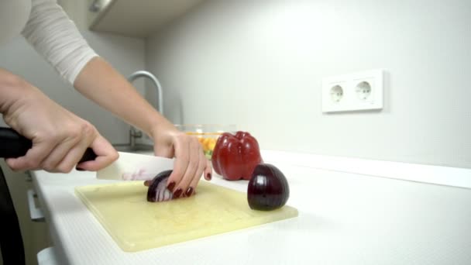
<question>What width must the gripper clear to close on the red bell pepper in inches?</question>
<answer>Around 3.7 inches</answer>
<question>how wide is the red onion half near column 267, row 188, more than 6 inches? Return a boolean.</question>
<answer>False</answer>
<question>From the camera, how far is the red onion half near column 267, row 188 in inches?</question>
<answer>Around 21.1 inches</answer>
